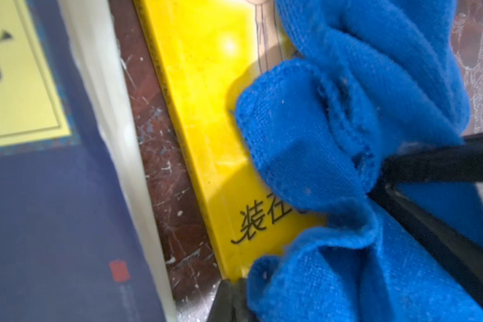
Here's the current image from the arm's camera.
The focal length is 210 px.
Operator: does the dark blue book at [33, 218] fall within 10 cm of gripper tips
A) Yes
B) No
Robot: A
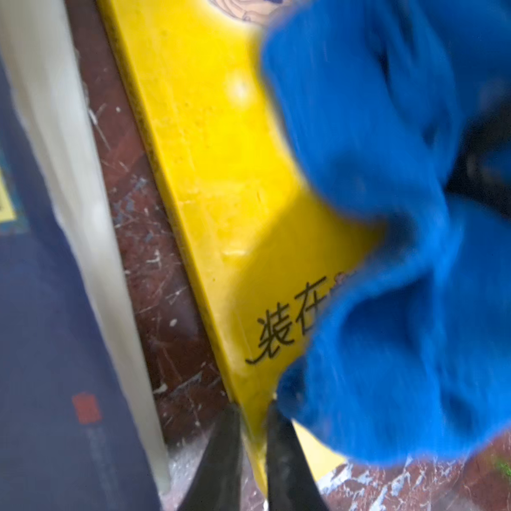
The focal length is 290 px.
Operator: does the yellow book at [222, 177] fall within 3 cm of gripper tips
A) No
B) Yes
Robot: A
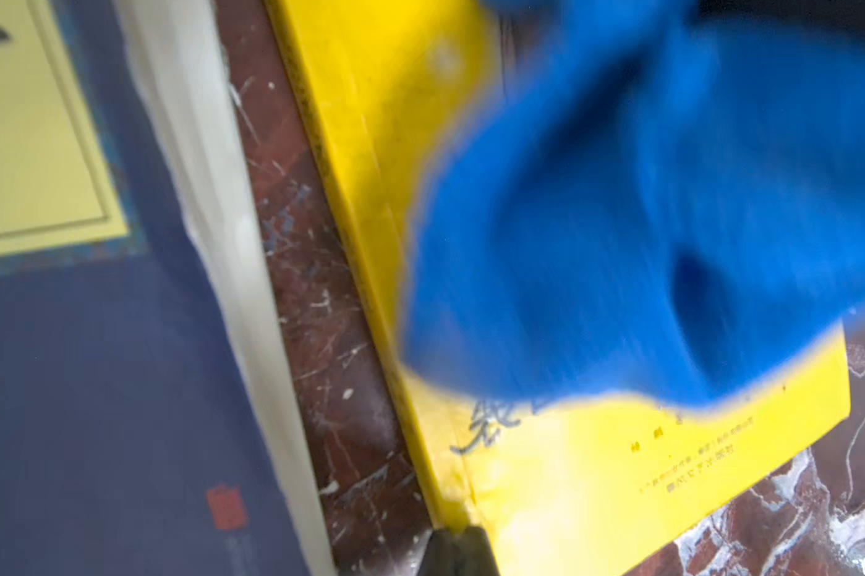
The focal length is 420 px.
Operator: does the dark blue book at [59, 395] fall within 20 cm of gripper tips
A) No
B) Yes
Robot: B
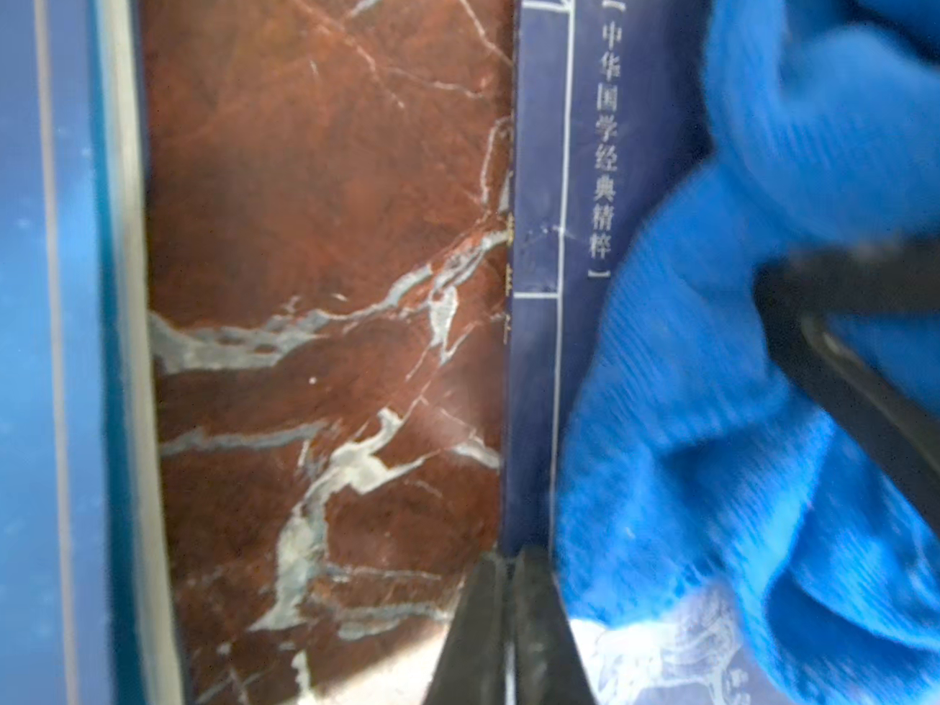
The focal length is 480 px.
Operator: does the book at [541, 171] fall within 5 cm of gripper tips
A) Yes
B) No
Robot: B
